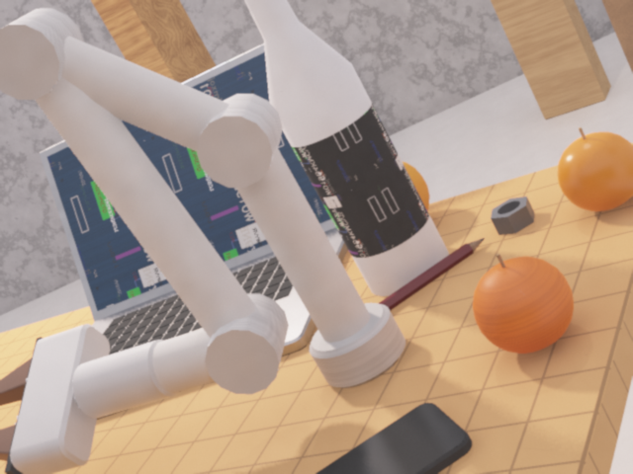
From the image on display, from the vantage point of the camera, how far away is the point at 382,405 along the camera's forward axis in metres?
0.724

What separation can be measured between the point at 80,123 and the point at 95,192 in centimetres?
48.7

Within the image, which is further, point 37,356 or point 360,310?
point 37,356

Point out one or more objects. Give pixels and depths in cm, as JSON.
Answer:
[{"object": "nut", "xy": [512, 215], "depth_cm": 86.3}]

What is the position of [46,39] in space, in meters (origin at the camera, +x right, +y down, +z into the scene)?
(-0.179, -0.131, 0.686)

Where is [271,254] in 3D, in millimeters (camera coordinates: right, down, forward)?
(-48, 18, 1094)

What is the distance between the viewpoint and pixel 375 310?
2.563 feet

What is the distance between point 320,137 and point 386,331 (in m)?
0.170

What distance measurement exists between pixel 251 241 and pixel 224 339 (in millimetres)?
401

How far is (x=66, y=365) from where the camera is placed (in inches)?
31.64

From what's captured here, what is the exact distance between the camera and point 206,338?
2.425ft

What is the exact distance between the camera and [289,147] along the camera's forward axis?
1.084m

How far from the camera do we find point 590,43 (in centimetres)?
329.4

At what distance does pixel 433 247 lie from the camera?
2.873 ft

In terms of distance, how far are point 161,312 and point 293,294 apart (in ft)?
0.661

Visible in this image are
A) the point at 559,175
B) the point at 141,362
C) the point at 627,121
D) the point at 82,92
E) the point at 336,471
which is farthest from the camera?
the point at 627,121

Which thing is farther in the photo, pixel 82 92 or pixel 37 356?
pixel 37 356

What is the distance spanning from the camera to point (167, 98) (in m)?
0.707
